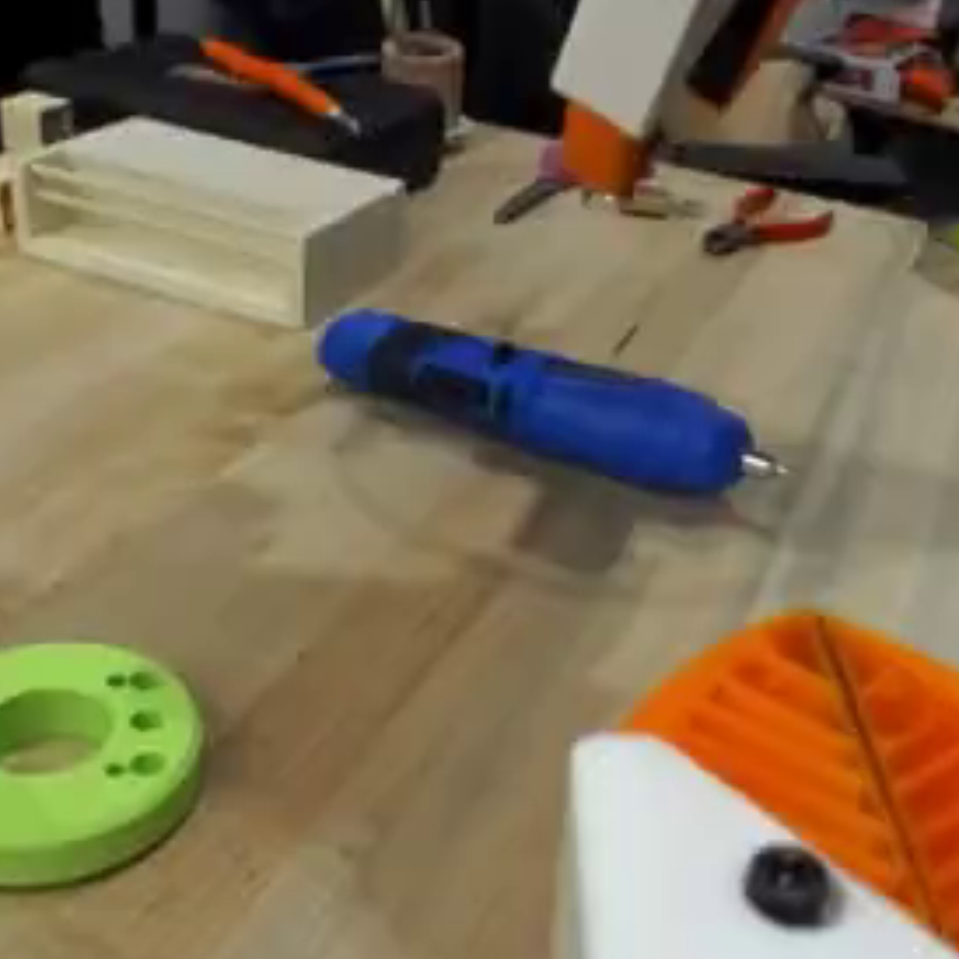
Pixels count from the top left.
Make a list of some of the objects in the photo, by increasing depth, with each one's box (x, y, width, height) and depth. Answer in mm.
- blue electric screwdriver: [318, 312, 466, 182], 536 mm
- wooden box: [14, 119, 388, 207], 666 mm
- black case: [24, 35, 420, 154], 822 mm
- orange pen: [200, 38, 160, 98], 832 mm
- red handled pliers: [704, 186, 129, 70], 859 mm
- brown cup: [382, 32, 84, 98], 894 mm

